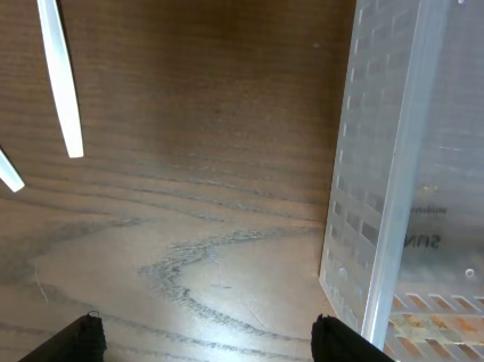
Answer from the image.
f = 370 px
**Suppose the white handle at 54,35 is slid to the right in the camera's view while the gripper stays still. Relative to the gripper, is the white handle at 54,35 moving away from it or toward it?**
toward it

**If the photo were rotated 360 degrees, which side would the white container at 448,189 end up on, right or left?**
right

